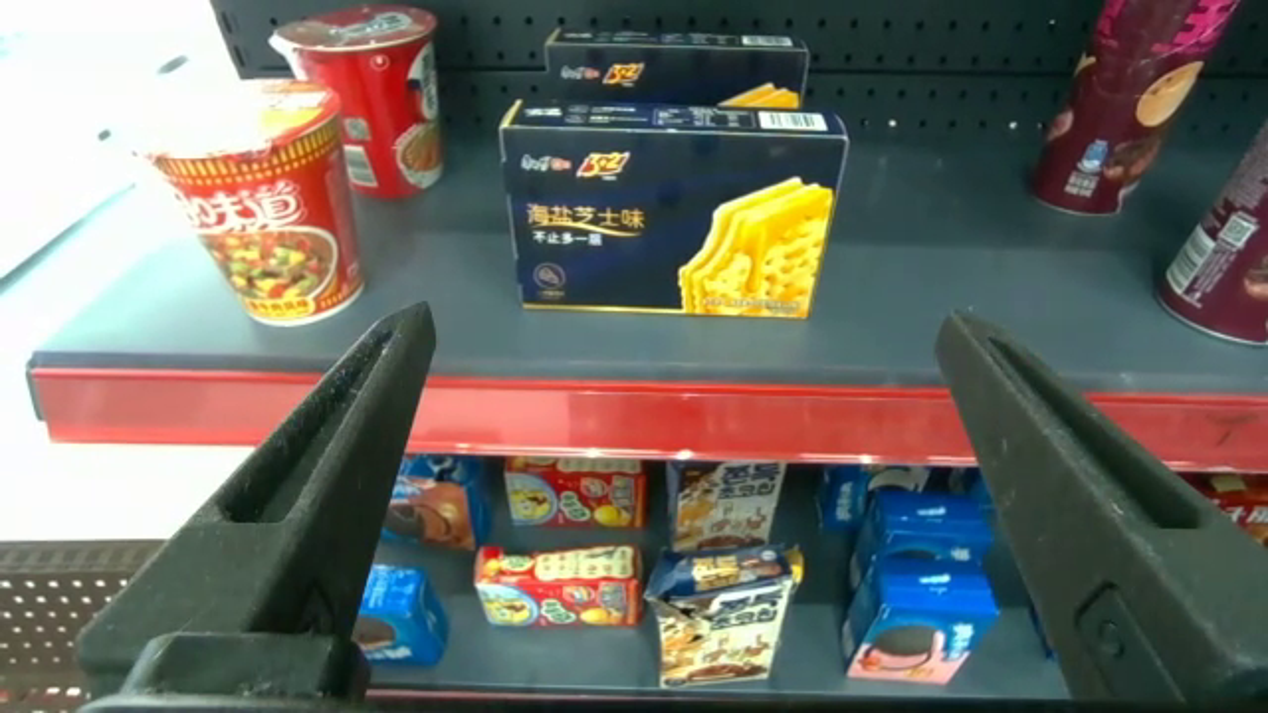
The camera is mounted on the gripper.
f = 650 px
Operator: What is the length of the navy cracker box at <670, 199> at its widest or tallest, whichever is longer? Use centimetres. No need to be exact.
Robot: That's around 15 centimetres.
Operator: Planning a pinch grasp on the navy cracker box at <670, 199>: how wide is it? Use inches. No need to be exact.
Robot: Maybe 4 inches.
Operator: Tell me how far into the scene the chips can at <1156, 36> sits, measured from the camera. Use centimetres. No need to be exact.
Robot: Roughly 37 centimetres from the viewpoint.
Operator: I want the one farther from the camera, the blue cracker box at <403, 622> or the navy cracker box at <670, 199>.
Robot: The blue cracker box is more distant.
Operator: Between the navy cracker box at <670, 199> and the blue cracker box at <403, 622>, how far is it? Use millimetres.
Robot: That's roughly 452 millimetres.
